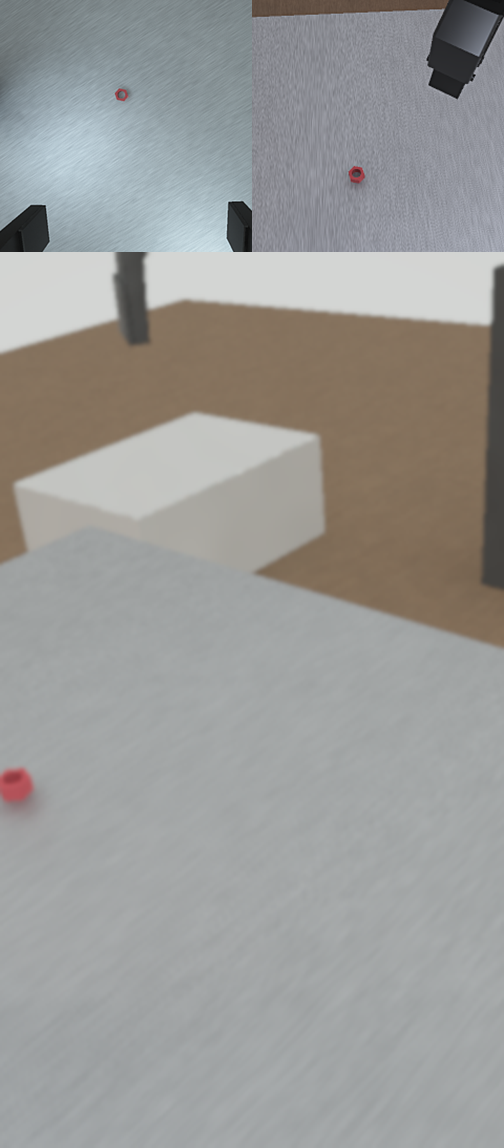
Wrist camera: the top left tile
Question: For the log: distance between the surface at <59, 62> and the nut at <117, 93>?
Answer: 0.110 m

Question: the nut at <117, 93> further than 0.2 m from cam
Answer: yes

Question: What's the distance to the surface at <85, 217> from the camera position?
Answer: 0.421 m

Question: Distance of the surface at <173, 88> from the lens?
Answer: 0.384 m

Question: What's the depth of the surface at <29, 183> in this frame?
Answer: 0.427 m

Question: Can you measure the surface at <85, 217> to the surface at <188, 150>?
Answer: 0.218 m

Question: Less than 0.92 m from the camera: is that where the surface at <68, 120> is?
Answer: yes

